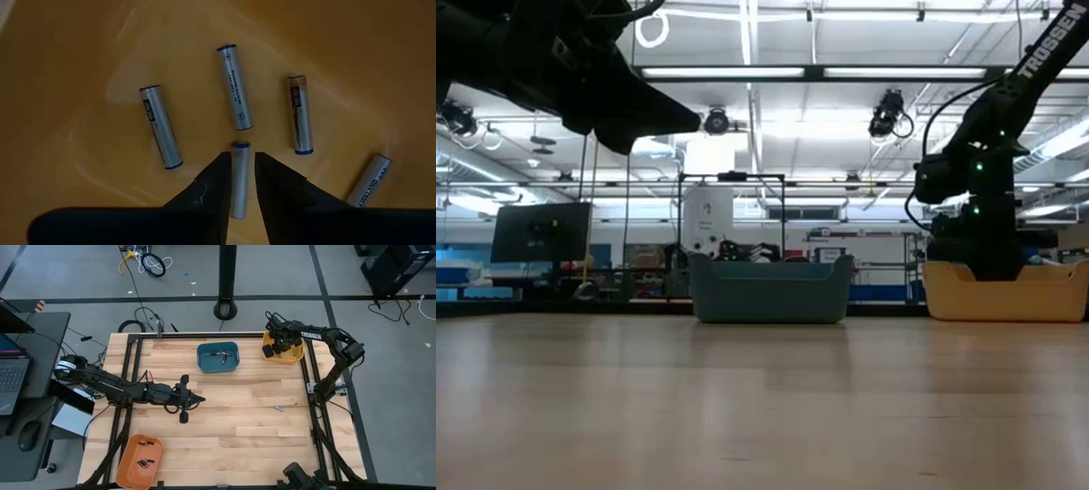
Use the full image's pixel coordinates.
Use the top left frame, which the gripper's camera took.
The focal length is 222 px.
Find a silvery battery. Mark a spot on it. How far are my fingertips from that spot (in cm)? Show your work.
Where the fingertips would meet: pixel (240, 161), depth: about 10.9 cm
Silvery battery: pixel (239, 160), depth: about 12.5 cm
Forward = object depth - fingertip depth = 12.5 - 10.9 = 1.6 cm
Right of the fingertips: about 0.1 cm
Down from the fingertips: about 0.2 cm
Distance = sqrt(forward^2 + right^2 + down^2) = sqrt(1.6^2 + 0.1^2 + 0.2^2) = 1.6 cm
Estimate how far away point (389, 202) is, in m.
0.14
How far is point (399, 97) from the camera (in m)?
0.13
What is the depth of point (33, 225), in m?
0.04
